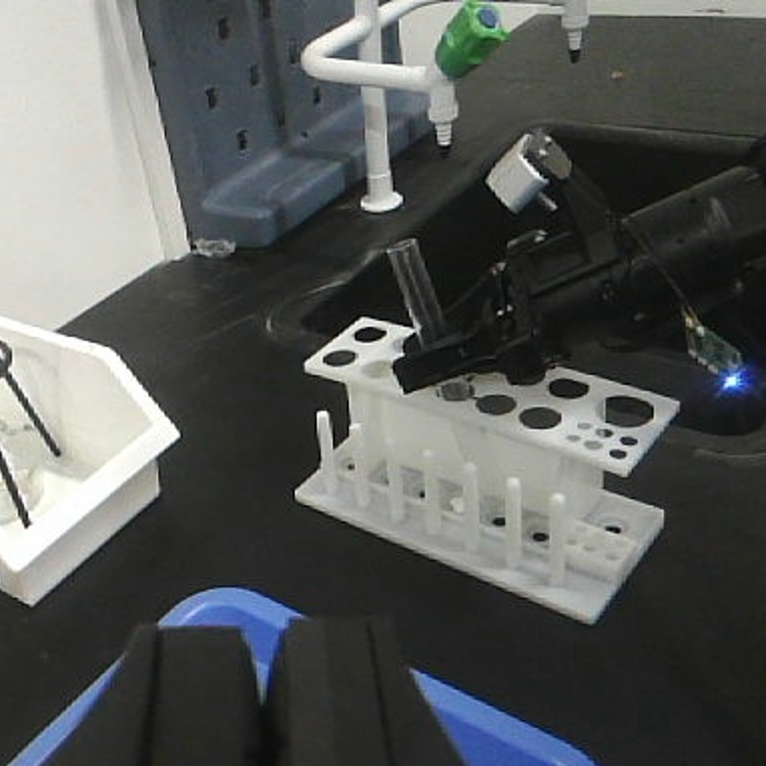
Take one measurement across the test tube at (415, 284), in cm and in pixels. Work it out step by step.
Actual size ≈ 6.0 cm
Edge pixels: (400, 241), (435, 339)
Size in pixels = √((435 − 400)² + (339 − 241)²) = 104 px
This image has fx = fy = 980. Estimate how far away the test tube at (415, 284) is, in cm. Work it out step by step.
Distance = focal length × actual size ÷ size in pixels = 980 × 6.0 ÷ 104 = 56.5 cm
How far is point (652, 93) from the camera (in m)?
1.198
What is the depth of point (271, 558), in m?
0.651
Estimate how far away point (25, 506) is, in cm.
66.3
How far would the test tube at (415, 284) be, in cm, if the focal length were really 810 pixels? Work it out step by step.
Distance = focal length × actual size ÷ size in pixels = 810 × 6.0 ÷ 104 = 46.7 cm
